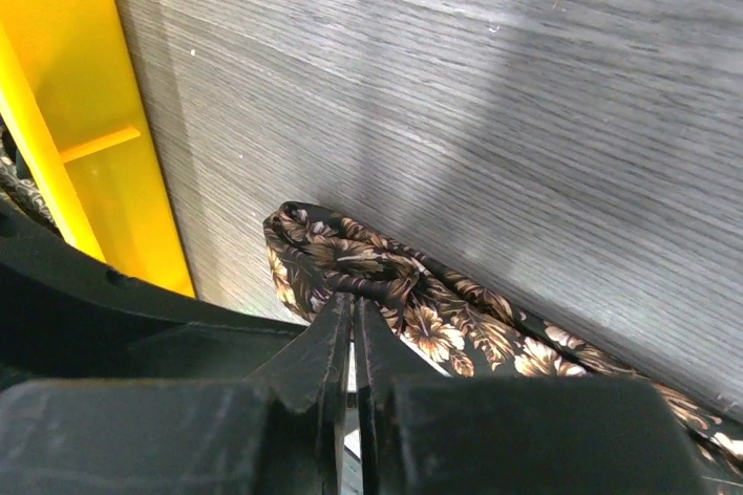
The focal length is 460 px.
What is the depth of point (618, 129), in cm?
9.5
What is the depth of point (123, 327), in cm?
12.6
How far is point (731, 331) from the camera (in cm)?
10.0
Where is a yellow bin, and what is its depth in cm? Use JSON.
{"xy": [42, 36], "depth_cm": 18.1}
